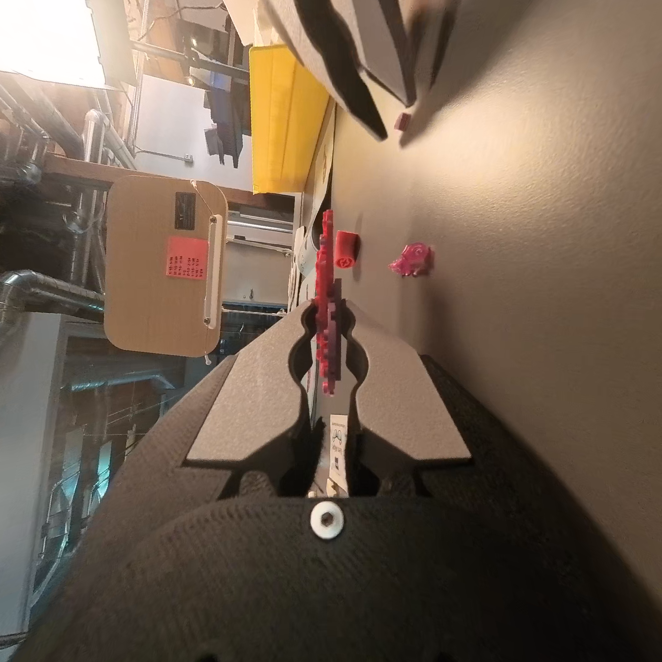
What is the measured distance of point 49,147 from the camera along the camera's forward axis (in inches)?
103.43

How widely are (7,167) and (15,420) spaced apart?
202.5 centimetres

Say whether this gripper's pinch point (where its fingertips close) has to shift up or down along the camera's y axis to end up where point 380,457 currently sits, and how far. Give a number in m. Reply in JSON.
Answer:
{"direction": "down", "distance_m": 0.047}

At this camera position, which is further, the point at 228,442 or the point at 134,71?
the point at 134,71

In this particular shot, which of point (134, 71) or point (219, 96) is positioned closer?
point (134, 71)

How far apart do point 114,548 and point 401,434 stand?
0.061 m

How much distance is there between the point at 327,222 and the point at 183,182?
542 mm

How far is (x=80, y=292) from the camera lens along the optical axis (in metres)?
2.772

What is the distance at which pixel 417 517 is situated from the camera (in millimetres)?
51

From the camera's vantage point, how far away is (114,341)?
56.3 cm

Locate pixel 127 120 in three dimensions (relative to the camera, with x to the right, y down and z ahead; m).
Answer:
(-2.860, -2.962, 3.908)

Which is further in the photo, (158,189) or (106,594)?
(158,189)

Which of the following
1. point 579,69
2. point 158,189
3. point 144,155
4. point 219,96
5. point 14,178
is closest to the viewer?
point 579,69

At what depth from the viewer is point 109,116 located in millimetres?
3337

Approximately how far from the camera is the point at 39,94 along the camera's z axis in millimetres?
2294

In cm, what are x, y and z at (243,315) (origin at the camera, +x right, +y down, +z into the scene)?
(-143.0, -25.0, 452.5)

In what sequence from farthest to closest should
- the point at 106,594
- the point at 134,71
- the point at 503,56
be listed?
the point at 134,71
the point at 503,56
the point at 106,594

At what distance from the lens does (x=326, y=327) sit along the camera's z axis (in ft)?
0.398

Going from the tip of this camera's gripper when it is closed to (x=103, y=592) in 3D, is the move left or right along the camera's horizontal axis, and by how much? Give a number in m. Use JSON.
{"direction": "left", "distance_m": 0.036}

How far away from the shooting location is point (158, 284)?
0.550 metres

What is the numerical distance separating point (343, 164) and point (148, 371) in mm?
5660

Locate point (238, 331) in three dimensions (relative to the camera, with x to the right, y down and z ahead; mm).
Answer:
(-1603, 9, 4792)

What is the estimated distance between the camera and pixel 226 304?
4.140m

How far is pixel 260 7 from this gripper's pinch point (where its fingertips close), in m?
0.487

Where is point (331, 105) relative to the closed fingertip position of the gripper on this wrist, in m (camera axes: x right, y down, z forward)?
(0.001, -0.275, 0.206)

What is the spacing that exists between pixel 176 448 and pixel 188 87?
679.2 centimetres

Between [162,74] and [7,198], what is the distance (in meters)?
4.132
